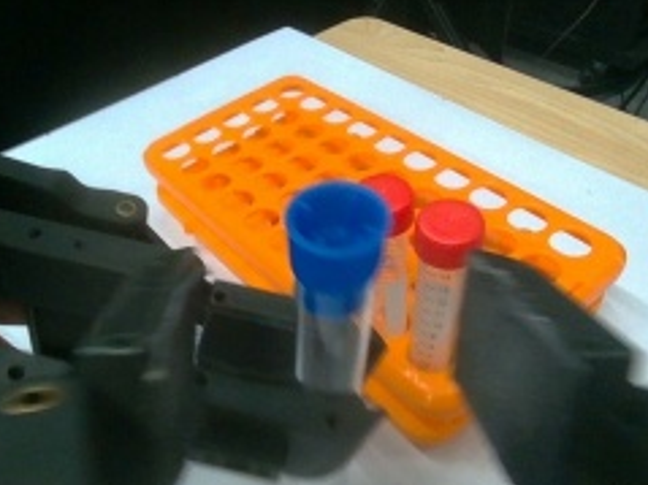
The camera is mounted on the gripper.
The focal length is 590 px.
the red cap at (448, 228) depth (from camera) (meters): 0.18
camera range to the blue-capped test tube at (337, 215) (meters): 0.09
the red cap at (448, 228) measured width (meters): 0.02
